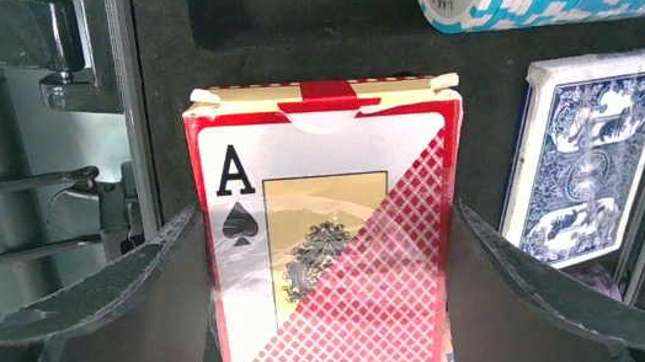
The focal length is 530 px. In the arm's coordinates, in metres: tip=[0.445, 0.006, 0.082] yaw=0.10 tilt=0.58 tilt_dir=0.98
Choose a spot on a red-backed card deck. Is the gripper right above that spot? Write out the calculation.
Red-backed card deck: pixel (323, 156)
Going straight down, the gripper lands at: (331, 214)
Error right in the image ~ -0.007 m
Error up in the image ~ 0.025 m
Image right, in the arm's axes = (cos(yaw), sin(yaw)) = (cos(0.10), sin(0.10)) = (0.995, 0.100)
Image up, in the arm's axes = (-sin(yaw), cos(yaw)) = (-0.100, 0.995)
Move = error right * image right + error up * image up = -0.007 * (0.995, 0.100) + 0.025 * (-0.100, 0.995) = (-0.009, 0.024) m
Goal = tip + move = (0.445, 0.006) + (-0.009, 0.024) = (0.436, 0.030) m
Distance to move = sqrt((-0.009)**2 + 0.024**2) = 0.026 m
Lined up (within 0.02 m)? 0.026 >= 0.02, so no
